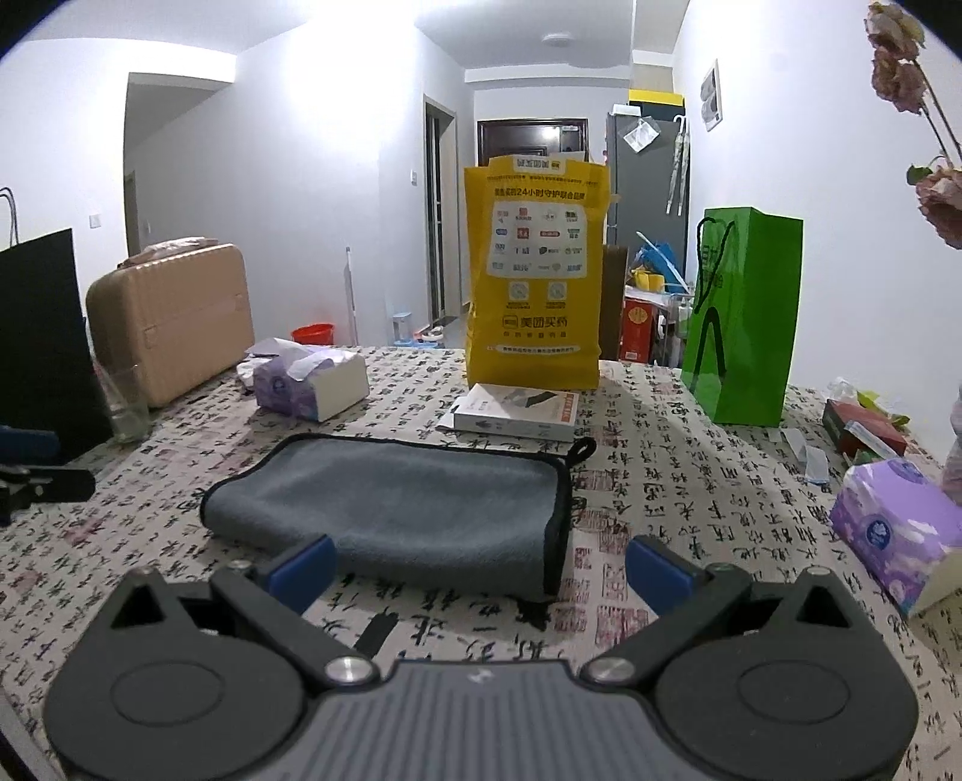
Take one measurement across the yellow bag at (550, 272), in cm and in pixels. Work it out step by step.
Real size ≈ 16.6 cm
Opposite edges: (470, 269), (601, 275)
Apparent size = √((601 - 470)² + (275 - 269)²) = 131 px
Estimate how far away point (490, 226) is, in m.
0.50
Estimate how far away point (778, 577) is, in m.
0.27
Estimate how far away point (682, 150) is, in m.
2.32
